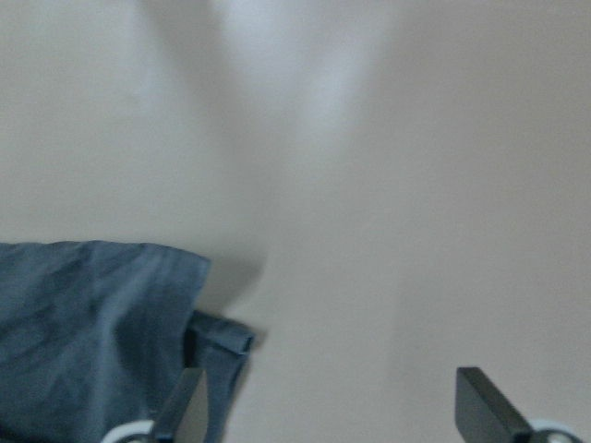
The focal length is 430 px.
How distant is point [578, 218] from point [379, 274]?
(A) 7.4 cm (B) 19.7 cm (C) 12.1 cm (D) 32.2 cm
C

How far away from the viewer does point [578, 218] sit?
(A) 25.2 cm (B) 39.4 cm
A

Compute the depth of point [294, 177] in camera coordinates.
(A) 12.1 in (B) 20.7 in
A

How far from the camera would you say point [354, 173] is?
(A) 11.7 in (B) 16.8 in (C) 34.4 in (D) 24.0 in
A

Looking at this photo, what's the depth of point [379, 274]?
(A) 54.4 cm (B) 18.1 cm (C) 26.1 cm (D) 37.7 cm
C

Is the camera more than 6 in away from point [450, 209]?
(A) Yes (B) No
A

